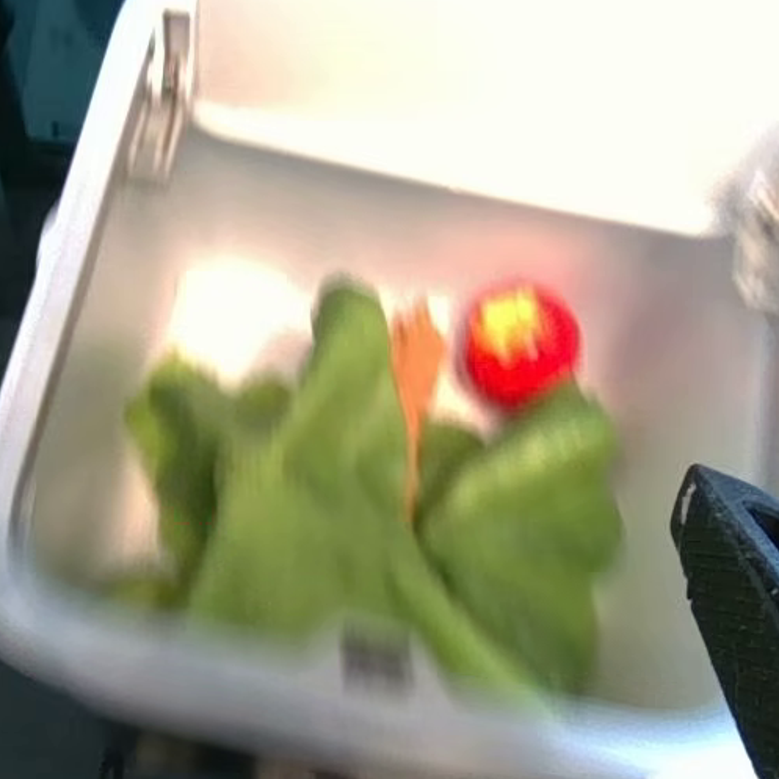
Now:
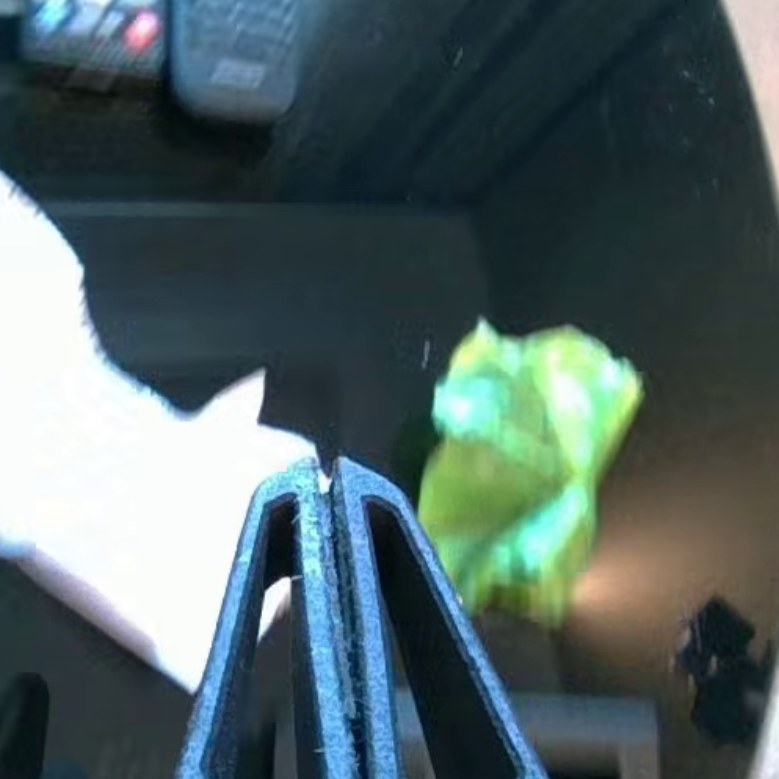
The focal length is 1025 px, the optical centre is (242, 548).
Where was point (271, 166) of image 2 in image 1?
out of view
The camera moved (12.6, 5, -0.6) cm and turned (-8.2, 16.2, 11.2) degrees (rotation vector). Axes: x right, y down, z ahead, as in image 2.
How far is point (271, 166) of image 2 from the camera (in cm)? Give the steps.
Same point in image 1: out of view, so can't triangulate
Depth ≈ 36.7 cm
